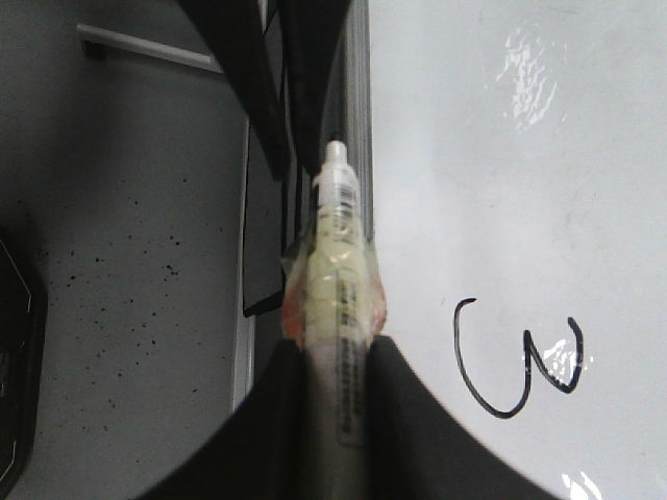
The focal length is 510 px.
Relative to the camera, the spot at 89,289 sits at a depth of 101 cm.
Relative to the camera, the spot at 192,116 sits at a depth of 118 cm.
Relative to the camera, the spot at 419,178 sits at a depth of 32 cm.
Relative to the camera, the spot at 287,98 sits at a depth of 15 cm.
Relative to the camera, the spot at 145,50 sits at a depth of 116 cm.
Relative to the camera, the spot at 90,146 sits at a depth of 108 cm.
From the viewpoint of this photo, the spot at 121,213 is 107 cm away.
